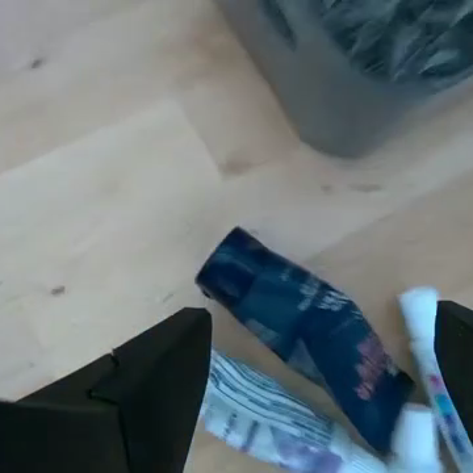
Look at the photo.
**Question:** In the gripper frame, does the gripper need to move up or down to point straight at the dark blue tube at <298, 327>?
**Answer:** The gripper should go down.

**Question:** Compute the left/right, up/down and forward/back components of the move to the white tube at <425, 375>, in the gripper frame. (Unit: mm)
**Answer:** The gripper should go 50 mm to the right, 59 mm down and 52 mm forward.

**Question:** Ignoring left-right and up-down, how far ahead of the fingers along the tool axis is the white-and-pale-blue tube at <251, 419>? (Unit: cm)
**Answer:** That'd be 3.6 cm.

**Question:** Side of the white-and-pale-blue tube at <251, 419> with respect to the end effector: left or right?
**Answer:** The white-and-pale-blue tube at <251, 419>? left.

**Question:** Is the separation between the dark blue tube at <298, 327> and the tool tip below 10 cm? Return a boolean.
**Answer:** True

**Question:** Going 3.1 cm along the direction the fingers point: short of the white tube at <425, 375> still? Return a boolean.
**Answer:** True

